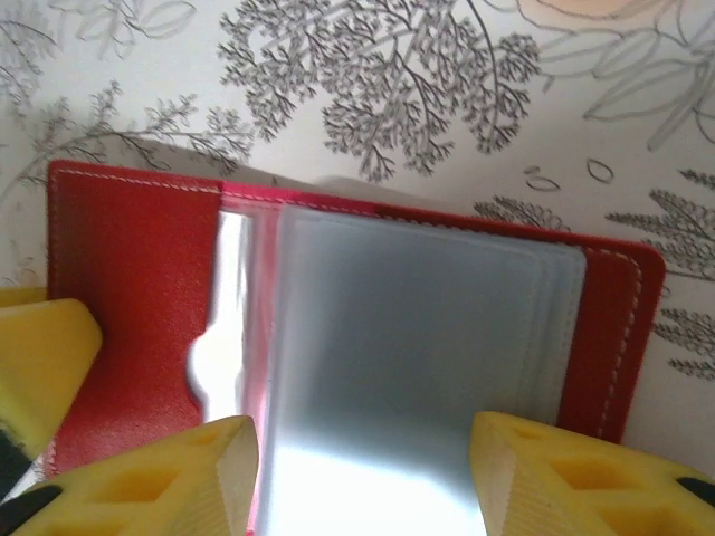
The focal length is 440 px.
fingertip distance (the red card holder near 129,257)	3.3 inches
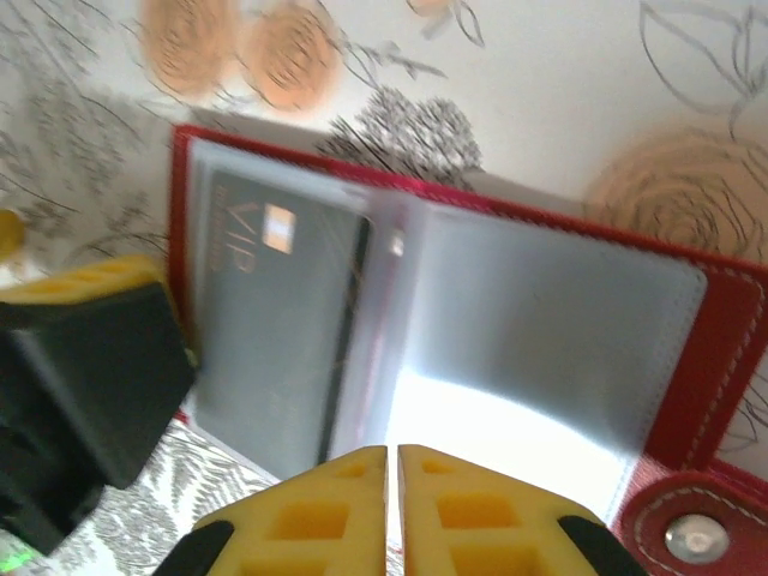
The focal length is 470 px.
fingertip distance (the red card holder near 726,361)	2.8 inches
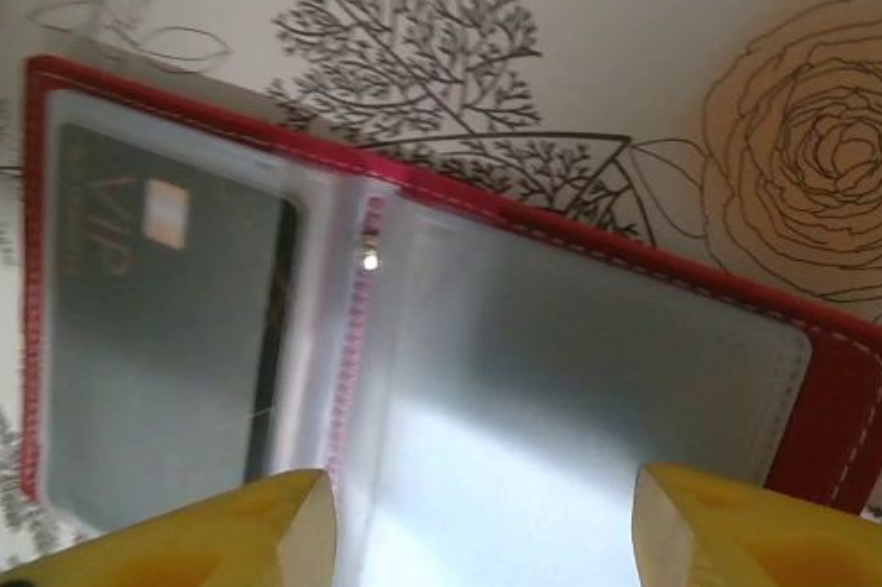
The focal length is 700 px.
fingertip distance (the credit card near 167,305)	2.8 inches
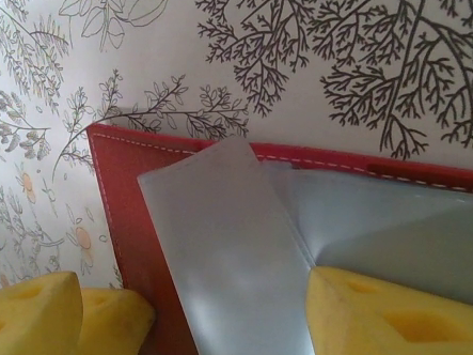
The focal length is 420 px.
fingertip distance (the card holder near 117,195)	2.7 inches
